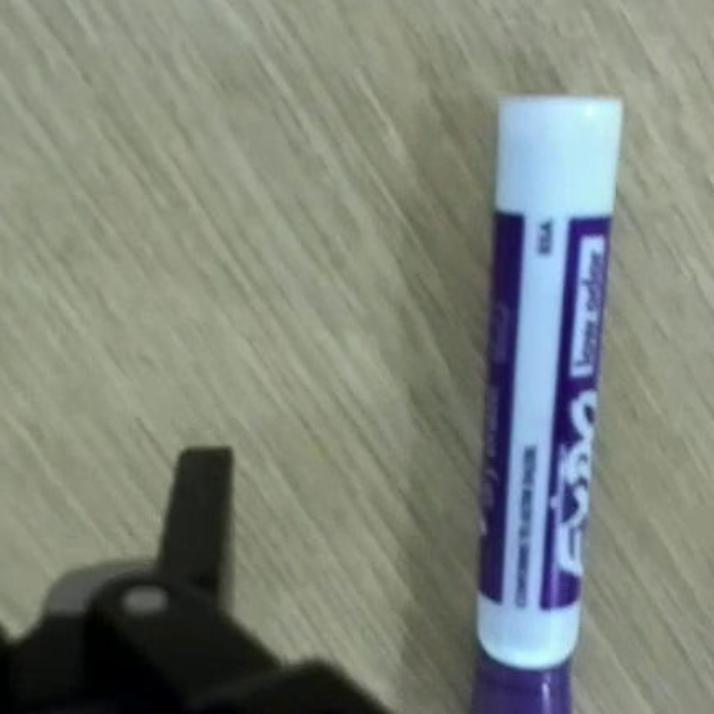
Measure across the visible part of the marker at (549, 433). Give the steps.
Physical size ~ 1.6 cm
Edge pixels: (487, 431), (593, 436)
Size in pixels = sqrt((593 - 487)**2 + (436 - 431)**2) = 106 px
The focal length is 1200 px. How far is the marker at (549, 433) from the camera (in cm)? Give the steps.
Distance from the camera = focal length * physical size / size in pixels = 1200 * 1.6 / 106 = 18.1 cm
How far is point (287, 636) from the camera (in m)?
0.209
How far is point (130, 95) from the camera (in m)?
0.187
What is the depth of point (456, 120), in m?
0.190
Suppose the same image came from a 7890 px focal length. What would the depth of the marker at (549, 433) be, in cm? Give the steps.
Distance from the camera = focal length * physical size / size in pixels = 7890 * 1.6 / 106 = 119.1 cm
